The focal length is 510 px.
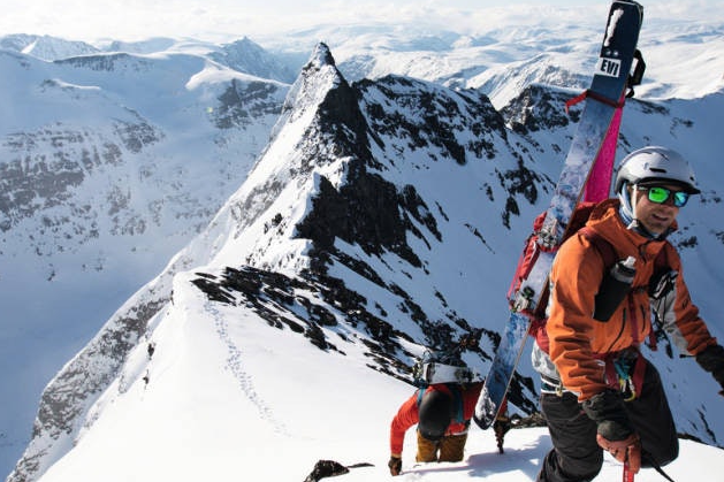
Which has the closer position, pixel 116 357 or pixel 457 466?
pixel 457 466

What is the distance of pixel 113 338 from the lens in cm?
5762

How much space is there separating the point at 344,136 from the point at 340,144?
307cm

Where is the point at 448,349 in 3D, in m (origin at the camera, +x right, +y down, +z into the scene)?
(1.32, 1.68, 7.94)

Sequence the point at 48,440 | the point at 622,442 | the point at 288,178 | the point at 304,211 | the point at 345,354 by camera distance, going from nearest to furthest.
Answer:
the point at 622,442, the point at 345,354, the point at 304,211, the point at 48,440, the point at 288,178

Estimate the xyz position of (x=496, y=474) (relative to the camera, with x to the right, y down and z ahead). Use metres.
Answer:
(1.64, 2.89, 6.35)

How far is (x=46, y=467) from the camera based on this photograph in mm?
42854

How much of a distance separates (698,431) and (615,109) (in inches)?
2273

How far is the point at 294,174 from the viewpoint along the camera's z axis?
60634 millimetres

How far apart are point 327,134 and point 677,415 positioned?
157 feet

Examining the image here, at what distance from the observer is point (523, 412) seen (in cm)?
2940

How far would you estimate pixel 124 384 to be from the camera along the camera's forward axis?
94.4 feet

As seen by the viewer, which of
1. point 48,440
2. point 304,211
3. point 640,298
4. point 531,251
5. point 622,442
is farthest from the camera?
point 48,440

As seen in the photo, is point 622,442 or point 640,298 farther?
point 640,298

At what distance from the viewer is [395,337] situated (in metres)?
29.9

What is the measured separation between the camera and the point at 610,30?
813cm

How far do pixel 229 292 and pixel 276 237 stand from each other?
14.5 m

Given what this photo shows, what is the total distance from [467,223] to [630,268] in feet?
210

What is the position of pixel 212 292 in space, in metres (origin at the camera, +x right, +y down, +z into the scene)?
(-7.96, 2.74, 26.22)

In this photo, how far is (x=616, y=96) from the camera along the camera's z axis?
26.2 ft

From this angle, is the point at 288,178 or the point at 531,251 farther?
the point at 288,178

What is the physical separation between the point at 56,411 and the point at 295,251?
1403 inches

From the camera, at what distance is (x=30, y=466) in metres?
45.4
